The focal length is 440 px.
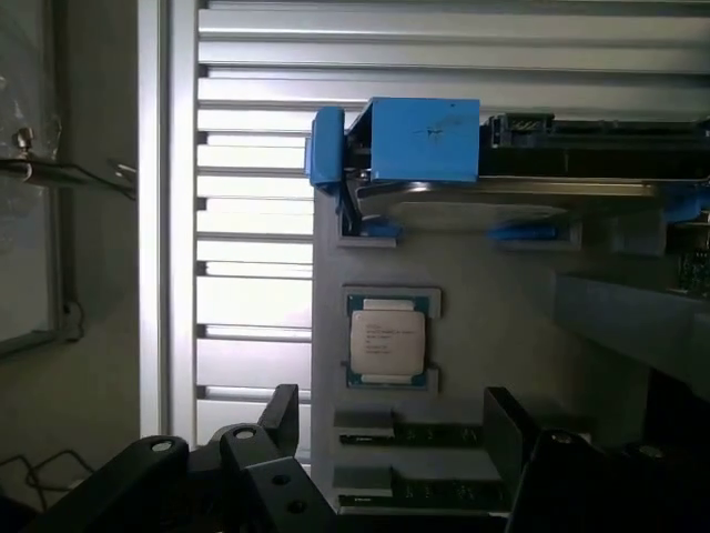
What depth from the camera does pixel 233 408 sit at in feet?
0.909

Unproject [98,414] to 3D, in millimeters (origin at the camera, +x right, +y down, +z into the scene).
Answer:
(-683, 382, 1155)

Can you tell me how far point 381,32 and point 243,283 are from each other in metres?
0.173

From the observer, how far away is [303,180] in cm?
26.7

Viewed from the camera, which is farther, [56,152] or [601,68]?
[56,152]

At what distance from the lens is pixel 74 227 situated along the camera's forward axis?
1104 mm

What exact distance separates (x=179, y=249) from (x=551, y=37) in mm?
259

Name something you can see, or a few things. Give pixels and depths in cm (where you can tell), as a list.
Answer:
- cpu (387,342): 25.1 cm
- silver hard drive (499,201)
- slatted metal table (254,300): 27.3 cm
- grey tray (488,278): 25.8 cm

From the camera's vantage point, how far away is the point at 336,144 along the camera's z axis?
0.101 meters

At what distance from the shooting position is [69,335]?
43.41 inches

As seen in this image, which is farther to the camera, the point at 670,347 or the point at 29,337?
the point at 29,337

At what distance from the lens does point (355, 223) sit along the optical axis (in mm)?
237

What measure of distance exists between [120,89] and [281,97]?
1.012 m

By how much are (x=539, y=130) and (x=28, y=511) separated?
1.595 meters

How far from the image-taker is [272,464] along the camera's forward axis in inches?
3.41

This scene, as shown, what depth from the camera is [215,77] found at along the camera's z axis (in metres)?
0.266

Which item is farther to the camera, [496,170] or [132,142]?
[132,142]

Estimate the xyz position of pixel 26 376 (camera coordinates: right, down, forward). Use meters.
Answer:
(-0.876, 0.281, 1.153)
